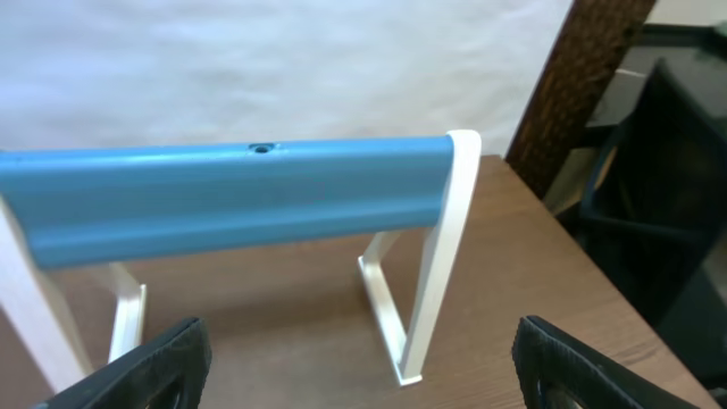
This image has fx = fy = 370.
tcp to the stand at column 227, row 205 along the approach axis, how far
Round it.
About 13 centimetres
L/R offset to the stand at column 227, row 205 from the tips? Round it.
Left: 9 centimetres
